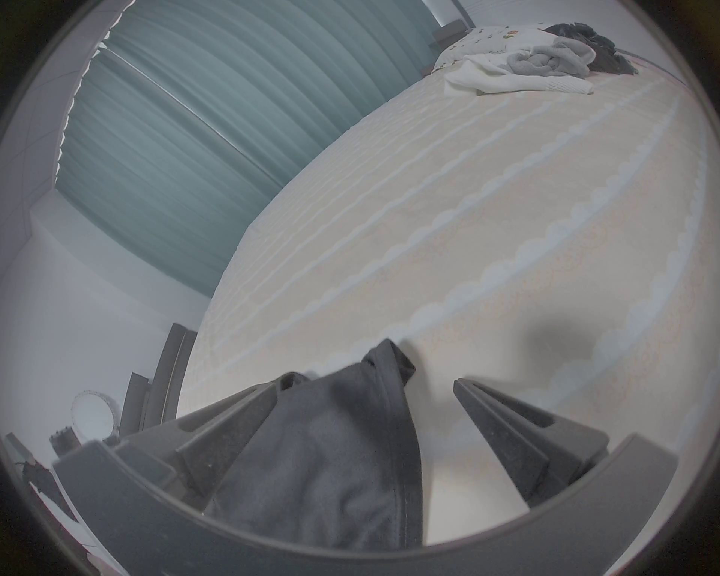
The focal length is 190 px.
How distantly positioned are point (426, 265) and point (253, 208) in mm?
1710

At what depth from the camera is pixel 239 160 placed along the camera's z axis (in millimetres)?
1130

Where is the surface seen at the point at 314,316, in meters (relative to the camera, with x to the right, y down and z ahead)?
(-0.051, 0.031, 0.213)

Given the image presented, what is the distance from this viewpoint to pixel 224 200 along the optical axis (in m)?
1.31

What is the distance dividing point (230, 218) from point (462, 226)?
184.5 centimetres

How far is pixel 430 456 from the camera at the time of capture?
8.4 centimetres

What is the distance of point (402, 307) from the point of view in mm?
148

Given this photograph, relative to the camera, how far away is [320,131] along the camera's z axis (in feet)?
3.67

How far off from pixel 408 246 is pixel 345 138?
86.9 cm

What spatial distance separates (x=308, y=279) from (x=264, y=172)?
4.782 feet

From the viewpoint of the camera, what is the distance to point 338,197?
1.170 feet

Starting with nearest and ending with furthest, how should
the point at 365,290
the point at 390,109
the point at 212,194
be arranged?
the point at 365,290 → the point at 390,109 → the point at 212,194

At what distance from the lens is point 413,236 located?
17.8 centimetres

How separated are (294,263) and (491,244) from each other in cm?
28.5

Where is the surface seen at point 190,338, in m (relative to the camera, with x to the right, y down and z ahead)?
(-1.774, 0.521, 1.610)

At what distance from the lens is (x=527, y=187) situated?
12.0 centimetres

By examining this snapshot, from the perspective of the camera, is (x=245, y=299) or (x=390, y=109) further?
(x=390, y=109)

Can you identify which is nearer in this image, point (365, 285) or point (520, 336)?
point (520, 336)

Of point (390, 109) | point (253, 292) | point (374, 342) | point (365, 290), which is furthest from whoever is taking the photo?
point (390, 109)

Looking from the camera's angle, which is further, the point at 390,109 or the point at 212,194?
the point at 212,194

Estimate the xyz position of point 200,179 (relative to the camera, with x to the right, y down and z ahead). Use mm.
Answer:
(-1247, -855, 1135)

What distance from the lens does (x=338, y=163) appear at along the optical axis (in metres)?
0.52

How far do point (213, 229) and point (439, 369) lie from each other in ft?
6.59
